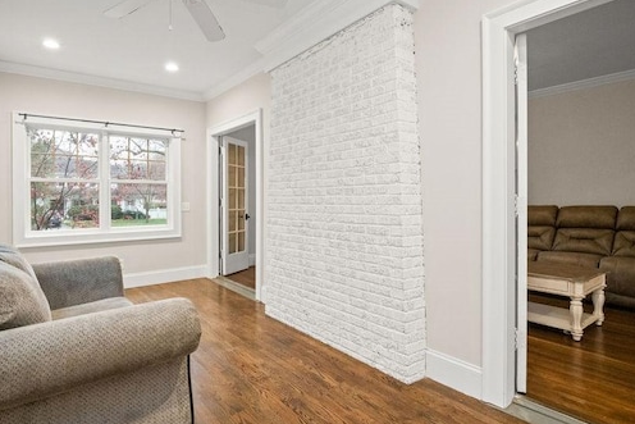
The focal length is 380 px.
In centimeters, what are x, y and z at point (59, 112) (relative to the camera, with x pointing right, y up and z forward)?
(-306, 118, 425)

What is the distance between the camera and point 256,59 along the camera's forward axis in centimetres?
408

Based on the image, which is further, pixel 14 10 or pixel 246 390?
pixel 14 10

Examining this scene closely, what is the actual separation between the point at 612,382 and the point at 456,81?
2065 mm

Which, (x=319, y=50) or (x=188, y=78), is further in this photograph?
(x=188, y=78)

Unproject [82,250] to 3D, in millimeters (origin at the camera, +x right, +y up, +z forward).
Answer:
(-2884, -469, 4440)

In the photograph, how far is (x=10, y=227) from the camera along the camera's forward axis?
3.98 m

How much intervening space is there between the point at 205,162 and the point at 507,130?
423 cm

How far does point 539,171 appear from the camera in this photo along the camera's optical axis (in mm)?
5468

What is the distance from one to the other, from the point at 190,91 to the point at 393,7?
3.59m

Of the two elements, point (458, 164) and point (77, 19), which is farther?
point (77, 19)

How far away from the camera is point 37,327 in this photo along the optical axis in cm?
123

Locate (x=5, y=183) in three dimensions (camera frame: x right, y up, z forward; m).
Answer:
(-3.46, 0.31, 3.95)

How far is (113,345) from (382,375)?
5.79ft

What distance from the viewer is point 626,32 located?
3545mm

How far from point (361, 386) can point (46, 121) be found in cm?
439

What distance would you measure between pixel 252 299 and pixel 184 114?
279 centimetres

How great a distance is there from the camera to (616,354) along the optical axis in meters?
2.90

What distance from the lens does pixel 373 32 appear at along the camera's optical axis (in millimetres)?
2637

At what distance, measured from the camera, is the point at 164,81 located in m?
4.73

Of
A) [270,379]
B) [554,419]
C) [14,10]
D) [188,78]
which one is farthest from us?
[188,78]

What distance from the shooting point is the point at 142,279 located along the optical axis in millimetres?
4871

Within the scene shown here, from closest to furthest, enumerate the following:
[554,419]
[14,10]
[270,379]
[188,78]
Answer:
[554,419] → [270,379] → [14,10] → [188,78]
